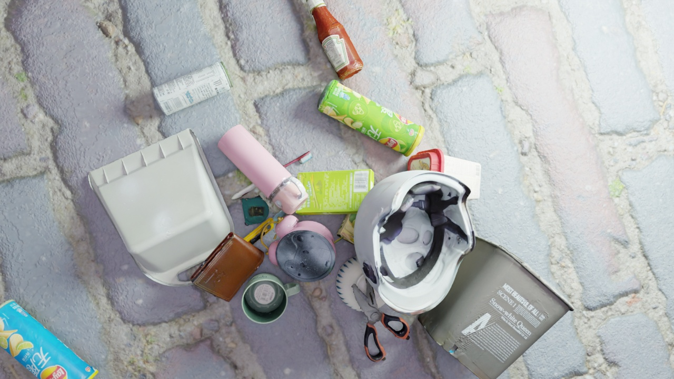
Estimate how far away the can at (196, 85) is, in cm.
95.0
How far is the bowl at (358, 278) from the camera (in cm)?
98.3
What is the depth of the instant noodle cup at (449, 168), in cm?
99.6
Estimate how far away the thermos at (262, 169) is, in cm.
93.7
